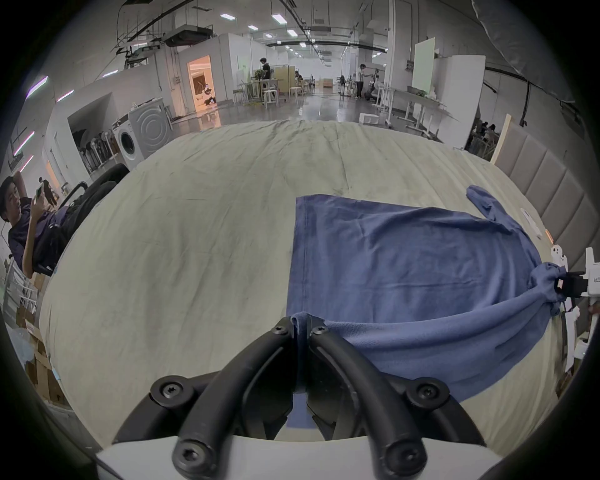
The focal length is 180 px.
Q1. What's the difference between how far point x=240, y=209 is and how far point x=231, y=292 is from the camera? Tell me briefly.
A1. Compared with point x=231, y=292, point x=240, y=209 is farther from the lens by 9.2 centimeters.

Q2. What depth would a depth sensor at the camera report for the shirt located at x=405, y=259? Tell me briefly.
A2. The shirt located at x=405, y=259 appears at a camera distance of 21.0 centimeters.

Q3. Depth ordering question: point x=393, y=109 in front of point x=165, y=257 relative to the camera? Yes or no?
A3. no

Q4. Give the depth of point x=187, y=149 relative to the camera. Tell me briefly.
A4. Point x=187, y=149 is at a depth of 53.6 centimeters.

